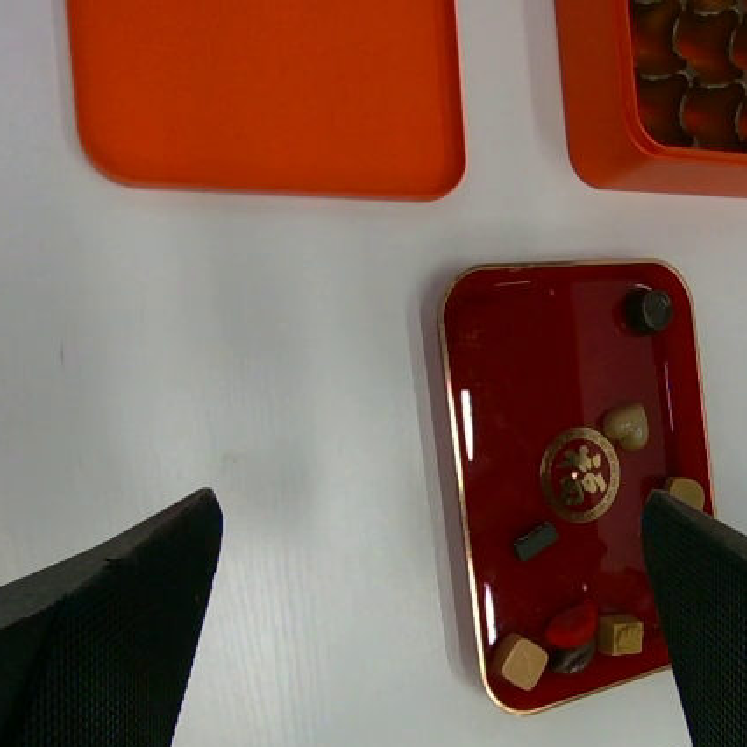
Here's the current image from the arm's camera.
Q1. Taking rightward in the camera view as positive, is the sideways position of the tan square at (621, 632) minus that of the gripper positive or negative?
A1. positive

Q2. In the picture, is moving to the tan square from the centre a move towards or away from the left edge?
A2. away from

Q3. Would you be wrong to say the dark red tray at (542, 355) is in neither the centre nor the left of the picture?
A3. no

